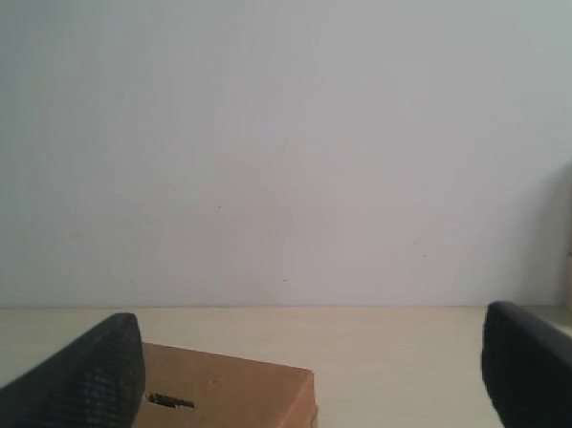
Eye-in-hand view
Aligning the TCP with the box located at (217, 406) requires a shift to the left.
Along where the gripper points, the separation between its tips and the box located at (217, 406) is 0.171 m.
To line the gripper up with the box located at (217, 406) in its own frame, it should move 0.062 m to the left and 0.178 m down.
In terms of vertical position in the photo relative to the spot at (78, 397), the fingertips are further up.
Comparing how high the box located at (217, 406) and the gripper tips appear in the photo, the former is lower.
